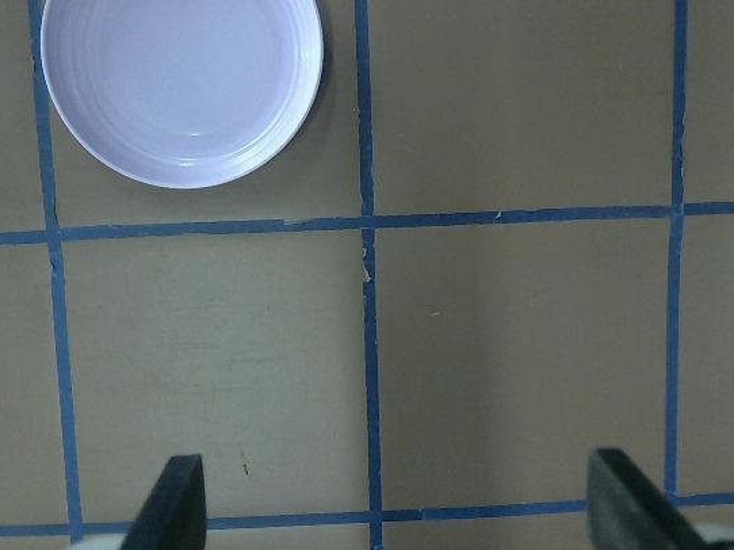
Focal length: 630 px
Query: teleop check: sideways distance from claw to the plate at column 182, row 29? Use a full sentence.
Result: The lateral move that lines the hand up with the plate at column 182, row 29 is 13.6 cm left.
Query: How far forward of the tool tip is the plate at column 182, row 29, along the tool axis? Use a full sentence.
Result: In the pointing direction, the distance still to close between the jaws and the plate at column 182, row 29 is 33.0 cm.
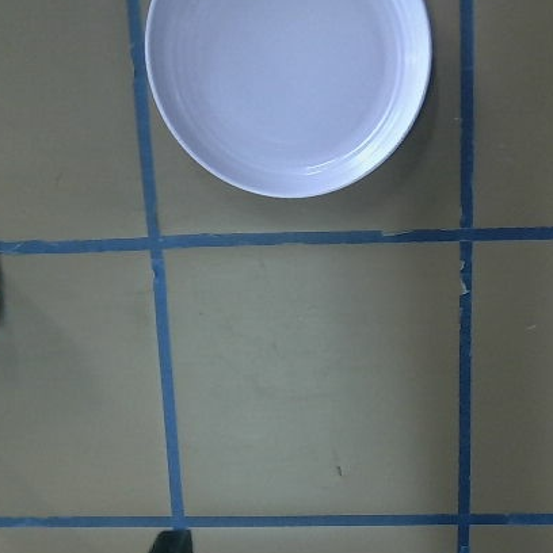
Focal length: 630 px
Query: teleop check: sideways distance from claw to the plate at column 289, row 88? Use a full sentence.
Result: The lateral move that lines the hand up with the plate at column 289, row 88 is 4.7 cm left.
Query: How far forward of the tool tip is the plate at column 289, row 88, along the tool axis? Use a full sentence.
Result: In the pointing direction, the distance still to close between the jaws and the plate at column 289, row 88 is 32.8 cm.
